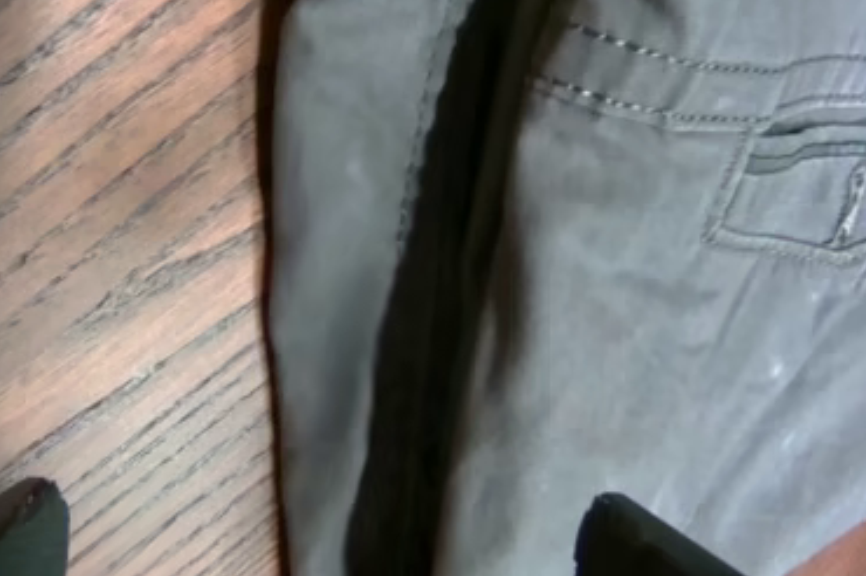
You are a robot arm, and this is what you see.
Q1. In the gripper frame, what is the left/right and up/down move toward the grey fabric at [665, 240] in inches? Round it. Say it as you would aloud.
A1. right two inches and up one inch

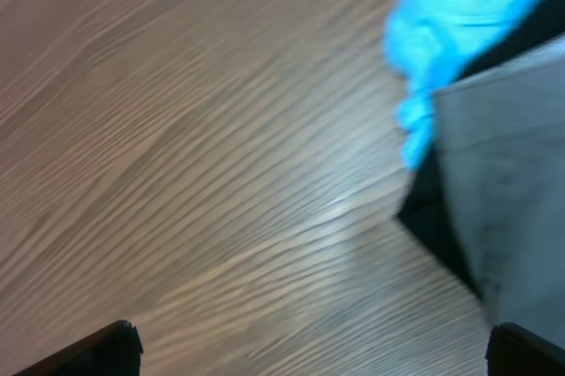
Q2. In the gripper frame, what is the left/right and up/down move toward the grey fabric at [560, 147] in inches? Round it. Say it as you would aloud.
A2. right five inches and up one inch

